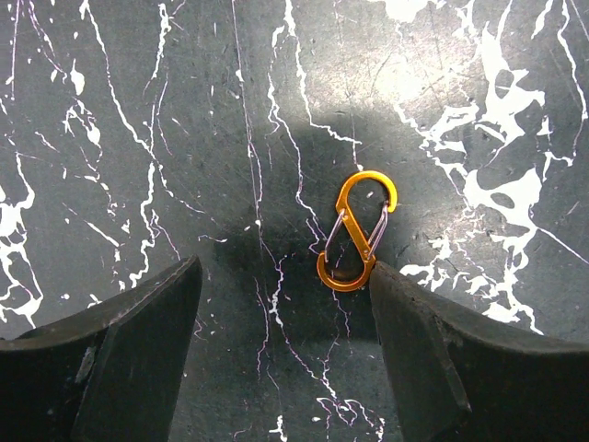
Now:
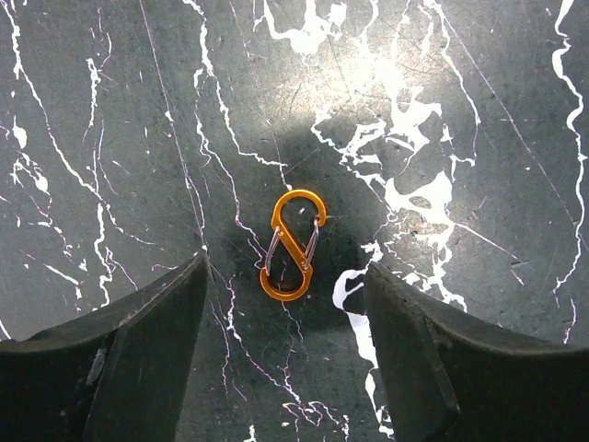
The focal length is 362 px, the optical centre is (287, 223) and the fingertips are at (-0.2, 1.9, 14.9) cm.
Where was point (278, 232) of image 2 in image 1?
[342, 216]
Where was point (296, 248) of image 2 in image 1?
[360, 235]
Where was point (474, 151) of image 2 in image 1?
[574, 150]
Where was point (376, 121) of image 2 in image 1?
[468, 104]
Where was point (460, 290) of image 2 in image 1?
[531, 301]
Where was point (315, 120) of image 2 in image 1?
[399, 96]
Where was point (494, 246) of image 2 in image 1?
[578, 257]
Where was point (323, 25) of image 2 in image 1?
out of view
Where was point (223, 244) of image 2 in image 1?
[278, 221]
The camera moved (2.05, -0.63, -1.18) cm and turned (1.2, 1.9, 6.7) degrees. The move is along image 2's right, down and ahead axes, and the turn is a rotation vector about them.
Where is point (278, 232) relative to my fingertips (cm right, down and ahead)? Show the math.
In image 1: (342, 216)
Lens distortion: small
Without the rotation = (342, 216) rotated by (-1.2, -1.9, -6.7) degrees = (329, 218)
Parallax in x = 329 - 278 = 51 px
Pixels from centre = 329 - 287 = 42 px
Depth = (focal length * move right - pixels from centre * move ahead) / parallax = (362 * 2.05 - 42 * (-1.18)) / 51 = (742.1 - (-49.56)) / 51 = 791.66 / 51 = 15.5 cm
Right of the camera = (x - centre x) * depth / focal length = (278 - 287) * 15.5 / 362 = -0.4 cm
Down from the camera = (y - centre y) * depth / focal length = (232 - 223) * 15.5 / 362 = 0.4 cm
From the fingertips = (right, down, depth) - fingertips = (-0.4, 0.4, 15.5) - (-0.2, 1.9, 14.9) = (-0.2, -1.5, 0.6) cm
Between the fingers? no
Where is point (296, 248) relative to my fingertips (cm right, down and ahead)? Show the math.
In image 1: (360, 235)
Lens distortion: small
Without the rotation = (360, 235) rotated by (-1.2, -1.9, -6.7) degrees = (349, 235)
Parallax in x = 349 - 296 = 53 px
Pixels from centre = 349 - 287 = 62 px
Depth = (focal length * move right - pixels from centre * move ahead) / parallax = (362 * 2.05 - 62 * (-1.18)) / 53 = (742.1 - (-73.16)) / 53 = 815.26 / 53 = 15.4 cm
Right of the camera = (x - centre x) * depth / focal length = (296 - 287) * 15.4 / 362 = 0.4 cm
Down from the camera = (y - centre y) * depth / focal length = (248 - 223) * 15.4 / 362 = 1.1 cm
From the fingertips = (right, down, depth) - fingertips = (0.4, 1.1, 15.4) - (-0.2, 1.9, 14.9) = (0.6, -0.8, 0.5) cm
Between the fingers? maybe
